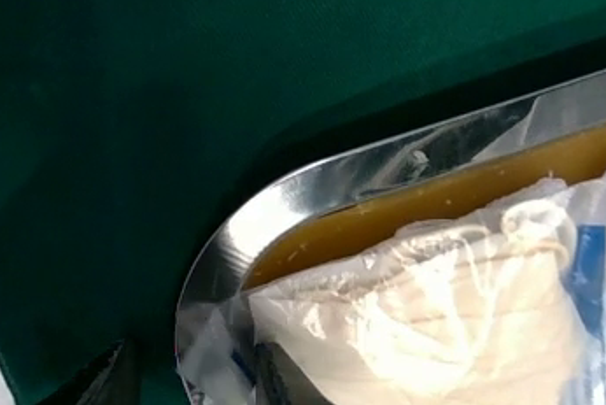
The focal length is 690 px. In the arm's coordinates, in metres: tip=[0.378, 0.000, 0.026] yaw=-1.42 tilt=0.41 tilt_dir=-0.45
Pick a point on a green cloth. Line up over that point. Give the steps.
Green cloth: at (72, 39)
Where the gripper would land: (199, 355)
Error right in the image ≈ -0.019 m
Error up in the image ≈ 0.067 m
Image right, in the arm's axes = (cos(yaw), sin(yaw)) = (cos(-1.42), sin(-1.42)) = (0.150, -0.989)
Image up, in the arm's axes = (-sin(yaw), cos(yaw)) = (0.989, 0.150)
Move = error right * image right + error up * image up = -0.019 * (0.150, -0.989) + 0.067 * (0.989, 0.150) = (0.063, 0.029) m
Target = tip + move = (0.378, 0.000) + (0.063, 0.029) = (0.441, 0.029) m
Length of the move = sqrt(0.063^2 + 0.029^2) = 0.069 m
Lined up before the move (within 0.02 m)? 0.069 >= 0.02, so no
